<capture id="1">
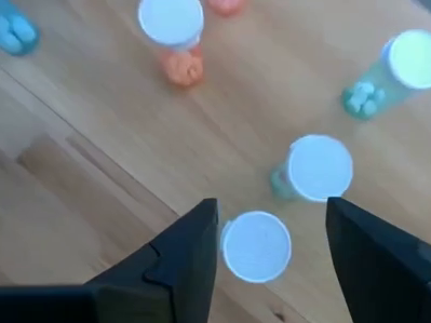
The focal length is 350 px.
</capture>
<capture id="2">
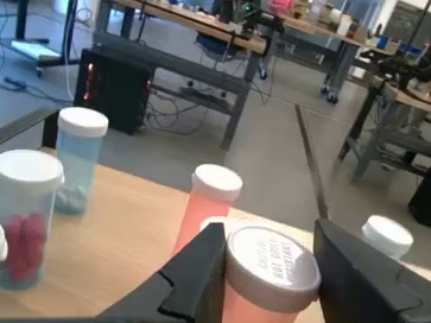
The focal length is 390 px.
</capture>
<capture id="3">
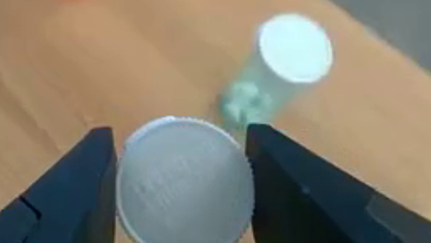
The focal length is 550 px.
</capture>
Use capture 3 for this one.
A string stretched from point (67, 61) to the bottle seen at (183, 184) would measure 16 centimeters.
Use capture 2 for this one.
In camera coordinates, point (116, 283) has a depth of 21 centimeters.
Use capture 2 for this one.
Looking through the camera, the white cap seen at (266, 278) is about 9 centimeters away.
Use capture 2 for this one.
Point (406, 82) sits 316 centimeters from the camera.
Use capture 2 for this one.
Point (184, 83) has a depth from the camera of 343 centimeters.
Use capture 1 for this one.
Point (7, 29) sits 19 centimeters from the camera.
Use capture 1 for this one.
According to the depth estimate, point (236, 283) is 33 centimeters from the camera.
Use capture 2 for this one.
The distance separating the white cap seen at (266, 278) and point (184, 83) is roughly 343 centimeters.
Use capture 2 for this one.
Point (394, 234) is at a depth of 21 centimeters.
